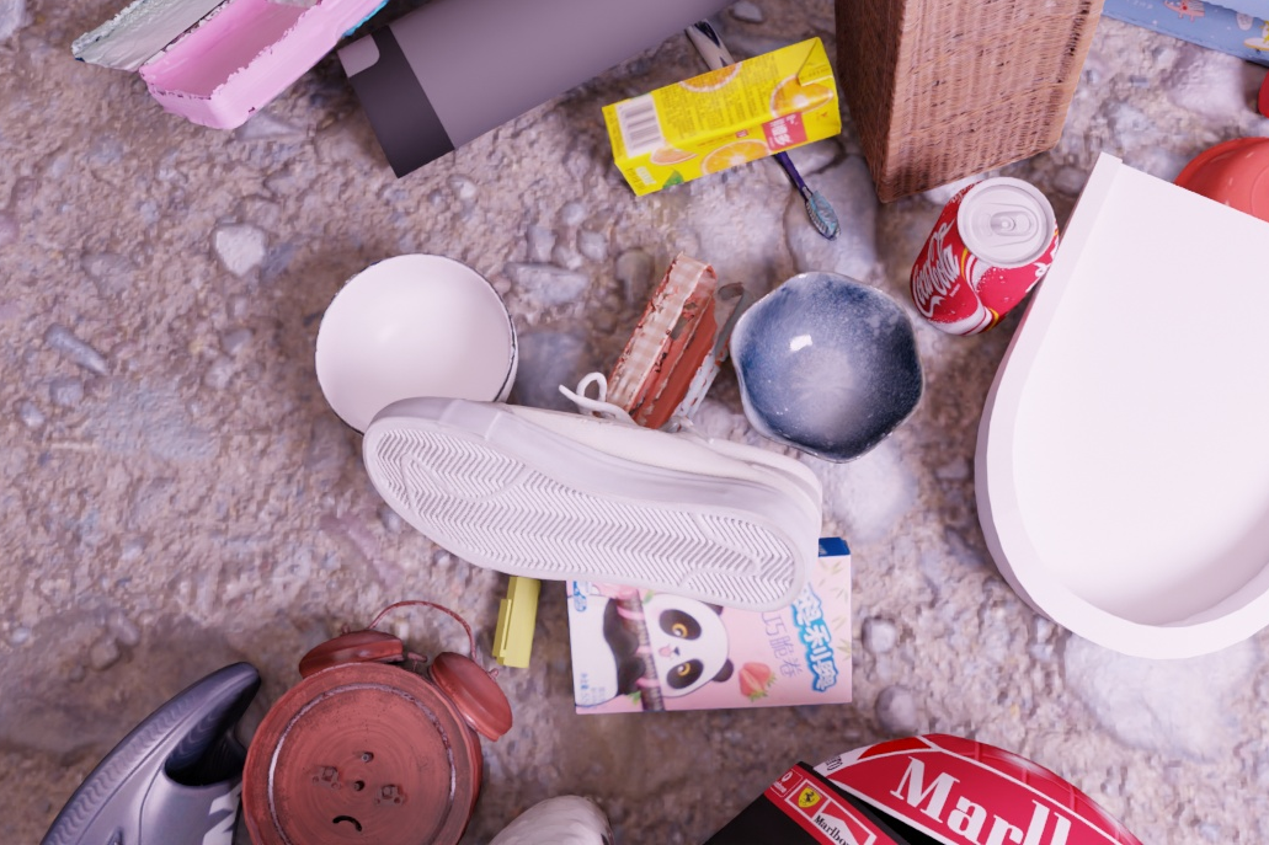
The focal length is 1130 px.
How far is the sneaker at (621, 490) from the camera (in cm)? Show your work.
Opposite edges: (364, 461), (821, 530)
True size parallel to the image plane ≈ 24.3 cm
Apparent size = √((821 − 364)² + (530 − 461)²) = 462 px
Distance from the camera = focal length × true size ÷ apparent size = 1130 × 24.3 ÷ 462 = 59.4 cm
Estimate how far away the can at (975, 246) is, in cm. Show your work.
Opposite edges: (1040, 190), (924, 318)
True size parallel to the image plane ≈ 9.8 cm
Apparent size = √((1040 − 924)² + (318 − 190)²) = 173 px
Distance from the camera = focal length × true size ÷ apparent size = 1130 × 9.8 ÷ 173 = 64.0 cm
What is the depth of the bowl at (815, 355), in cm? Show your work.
Opposite edges: (733, 365), (921, 365)
True size parallel to the image plane ≈ 10.9 cm
Apparent size = 921 − 733 = 188 px
Distance from the camera = focal length × true size ÷ apparent size = 1130 × 10.9 ÷ 188 = 65.5 cm
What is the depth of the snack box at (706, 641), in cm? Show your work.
Opposite edges: (568, 635), (851, 617)
True size parallel to the image plane ≈ 15.5 cm
Apparent size = √((851 − 568)² + (635 − 617)²) = 284 px
Distance from the camera = focal length × true size ÷ apparent size = 1130 × 15.5 ÷ 284 = 61.7 cm
